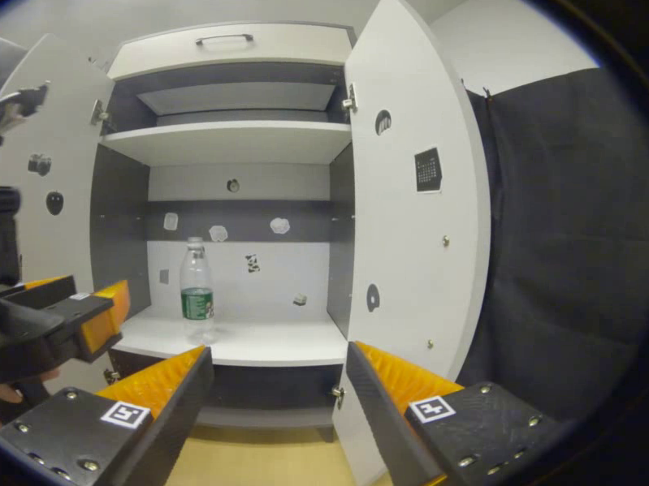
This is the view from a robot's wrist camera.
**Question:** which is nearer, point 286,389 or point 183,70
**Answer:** point 183,70

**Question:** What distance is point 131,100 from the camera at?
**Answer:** 39.1 cm

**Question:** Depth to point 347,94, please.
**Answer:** 43.4 cm

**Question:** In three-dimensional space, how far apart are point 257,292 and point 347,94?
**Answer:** 58.0 cm

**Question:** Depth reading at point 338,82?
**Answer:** 49.1 cm

